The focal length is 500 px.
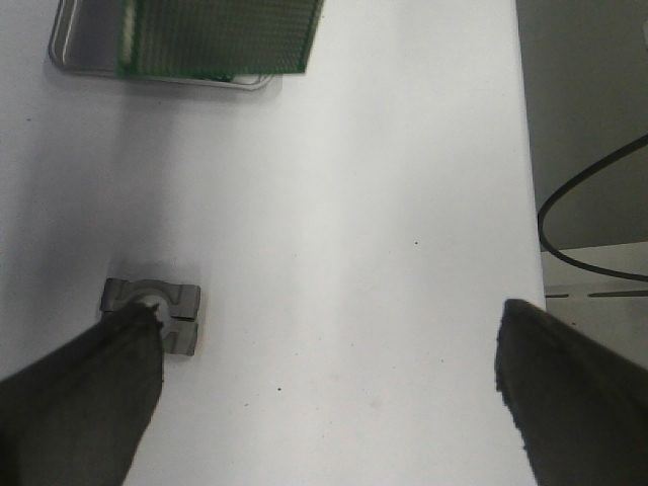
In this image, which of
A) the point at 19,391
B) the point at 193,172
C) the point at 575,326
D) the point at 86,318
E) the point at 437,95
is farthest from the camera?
the point at 575,326

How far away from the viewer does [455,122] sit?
34.2 cm

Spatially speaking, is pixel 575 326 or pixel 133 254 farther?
pixel 575 326

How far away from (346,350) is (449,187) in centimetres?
12.5

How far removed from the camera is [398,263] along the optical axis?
31.0 centimetres

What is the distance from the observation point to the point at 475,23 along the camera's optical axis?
1.201ft

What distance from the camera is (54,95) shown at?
0.319 meters

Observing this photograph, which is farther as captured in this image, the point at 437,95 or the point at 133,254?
the point at 437,95

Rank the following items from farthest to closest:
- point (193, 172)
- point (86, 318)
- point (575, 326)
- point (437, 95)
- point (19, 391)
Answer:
1. point (575, 326)
2. point (437, 95)
3. point (193, 172)
4. point (86, 318)
5. point (19, 391)

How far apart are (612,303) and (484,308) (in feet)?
1.443

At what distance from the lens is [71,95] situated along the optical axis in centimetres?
32.0

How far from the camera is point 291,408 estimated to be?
28.1 centimetres

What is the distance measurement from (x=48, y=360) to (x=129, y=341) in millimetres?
15

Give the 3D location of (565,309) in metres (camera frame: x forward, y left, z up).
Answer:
(0.694, -0.334, -0.123)

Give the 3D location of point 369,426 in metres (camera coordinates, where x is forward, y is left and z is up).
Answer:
(0.283, -0.025, -0.117)

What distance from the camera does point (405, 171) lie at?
1.076 ft

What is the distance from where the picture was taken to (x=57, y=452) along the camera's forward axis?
69 millimetres

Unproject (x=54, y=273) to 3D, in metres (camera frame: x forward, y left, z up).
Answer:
(0.289, 0.156, -0.031)

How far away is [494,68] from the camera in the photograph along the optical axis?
0.357 m

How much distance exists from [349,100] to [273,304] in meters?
0.146

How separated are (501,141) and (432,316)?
0.131 meters

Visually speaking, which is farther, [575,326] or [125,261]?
[575,326]

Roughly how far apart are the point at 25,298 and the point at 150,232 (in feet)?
0.248
